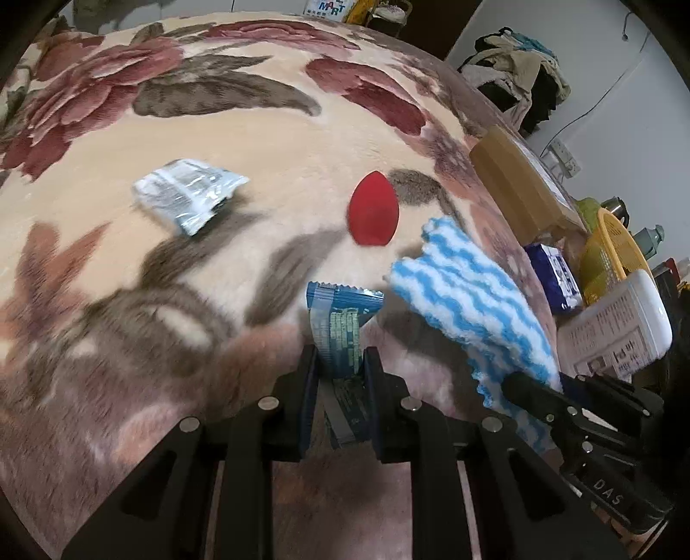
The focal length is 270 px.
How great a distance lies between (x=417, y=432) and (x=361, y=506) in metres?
0.108

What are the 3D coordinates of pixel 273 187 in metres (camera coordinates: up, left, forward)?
(0.076, 0.053, 0.185)

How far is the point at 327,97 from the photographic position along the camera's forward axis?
10.19 inches

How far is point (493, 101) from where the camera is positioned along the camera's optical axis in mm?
1061

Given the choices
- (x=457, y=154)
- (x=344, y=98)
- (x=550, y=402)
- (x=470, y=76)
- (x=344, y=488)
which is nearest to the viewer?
(x=550, y=402)

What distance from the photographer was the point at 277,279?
0.532 feet

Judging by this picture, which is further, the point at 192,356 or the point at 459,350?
the point at 459,350

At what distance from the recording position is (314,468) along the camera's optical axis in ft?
0.427

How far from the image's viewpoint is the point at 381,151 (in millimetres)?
244

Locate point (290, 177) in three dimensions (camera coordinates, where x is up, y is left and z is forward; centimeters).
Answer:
(8.8, 4.2, 19.5)

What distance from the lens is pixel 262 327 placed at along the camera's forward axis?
5.90 inches

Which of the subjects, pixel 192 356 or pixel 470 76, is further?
pixel 470 76

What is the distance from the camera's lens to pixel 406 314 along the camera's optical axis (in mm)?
186

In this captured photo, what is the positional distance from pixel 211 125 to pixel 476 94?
689 millimetres

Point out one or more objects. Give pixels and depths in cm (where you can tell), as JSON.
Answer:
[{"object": "red egg-shaped sponge", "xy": [371, 209], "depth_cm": 18.7}, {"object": "floral blanket", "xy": [258, 129], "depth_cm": 21.7}, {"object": "yellow basket", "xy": [608, 250]}, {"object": "white printed pouch", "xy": [185, 192], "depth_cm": 13.6}, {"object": "blue foil packet", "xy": [339, 321], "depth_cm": 11.4}]

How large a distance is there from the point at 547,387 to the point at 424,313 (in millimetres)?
87

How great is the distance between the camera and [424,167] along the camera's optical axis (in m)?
0.262

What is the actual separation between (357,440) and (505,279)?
4.87 inches
